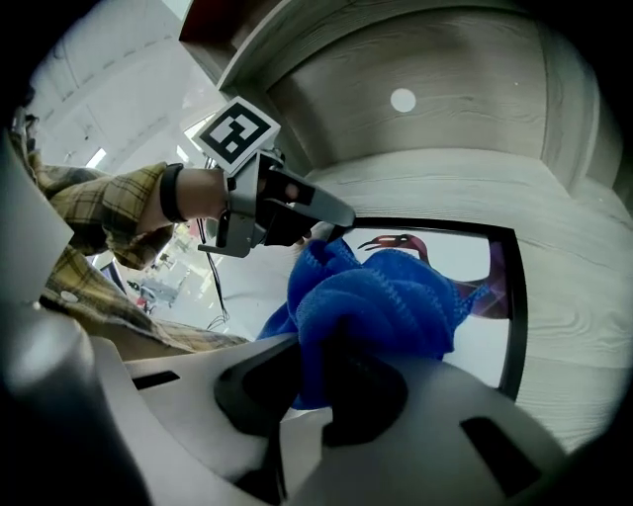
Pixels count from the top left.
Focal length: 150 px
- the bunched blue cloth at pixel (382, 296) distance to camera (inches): 3
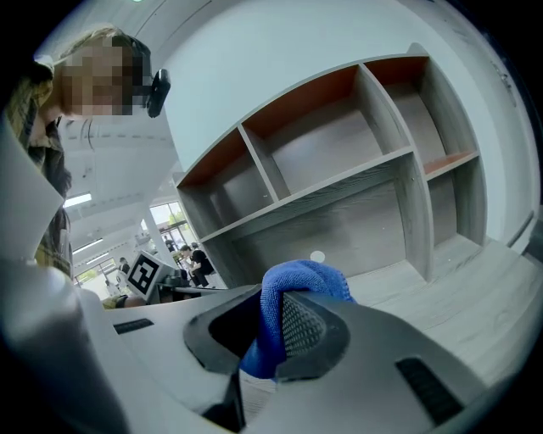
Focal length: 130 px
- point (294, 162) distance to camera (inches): 14
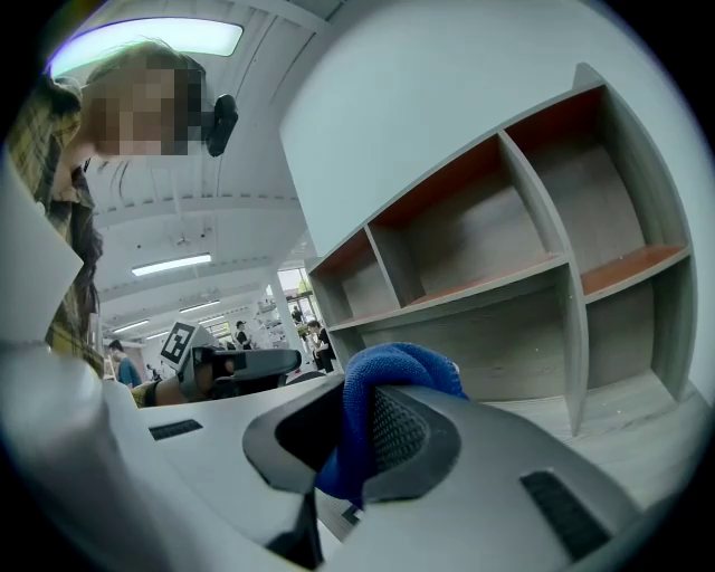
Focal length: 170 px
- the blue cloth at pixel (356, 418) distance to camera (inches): 3
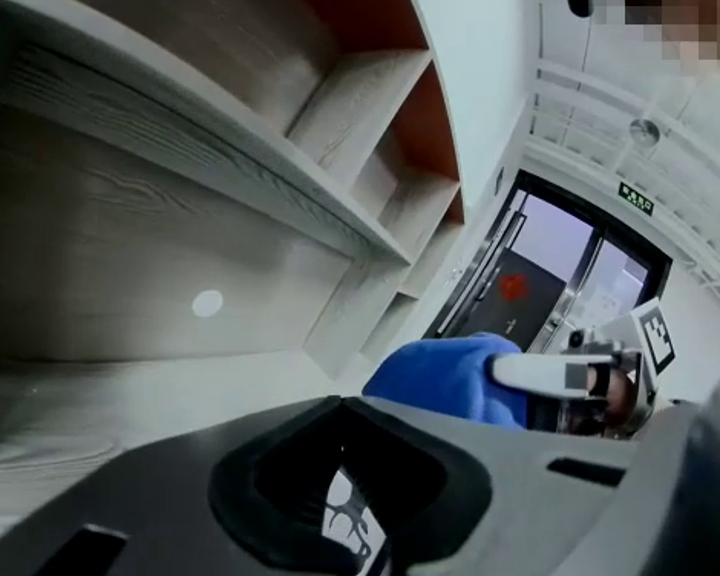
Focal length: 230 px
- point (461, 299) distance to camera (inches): 109
